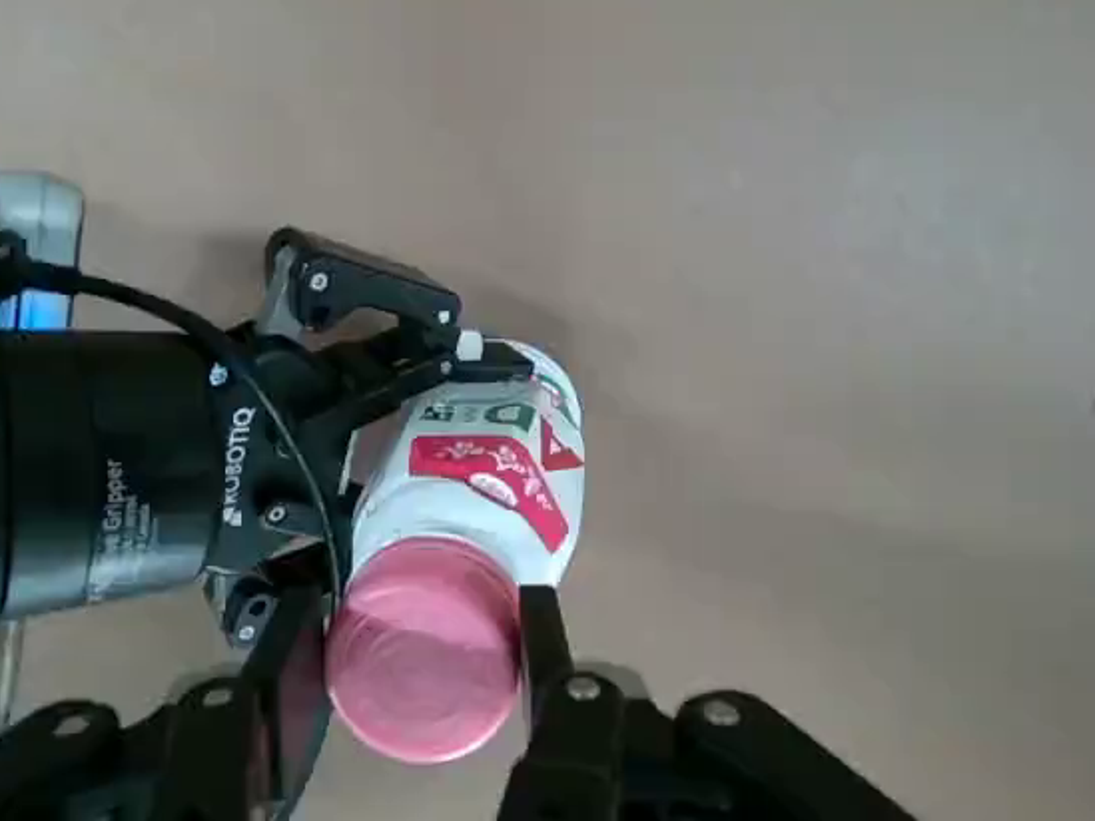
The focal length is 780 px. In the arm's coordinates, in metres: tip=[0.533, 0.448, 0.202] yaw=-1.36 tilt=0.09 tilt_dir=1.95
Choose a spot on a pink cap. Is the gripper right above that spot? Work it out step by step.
Pink cap: pixel (421, 652)
Spot straight below the gripper: (425, 616)
Gap right in the image: about 0.000 m
Gap up in the image: about -0.003 m
Image right, in the arm's axes = (cos(yaw), sin(yaw)) = (cos(-1.36), sin(-1.36)) = (0.209, -0.978)
Image up, in the arm's axes = (-sin(yaw), cos(yaw)) = (0.978, 0.209)
Move = gap right * image right + gap up * image up = 0.000 * (0.209, -0.978) + (-0.003) * (0.978, 0.209) = (-0.003, -0.001) m
New position = tip + move = (0.533, 0.448) + (-0.003, -0.001) = (0.530, 0.447) m
Length of the move = sqrt((-0.003)^2 + (-0.001)^2) = 0.003 m
Lined up (within 0.02 m)? 0.003 < 0.02, so yes
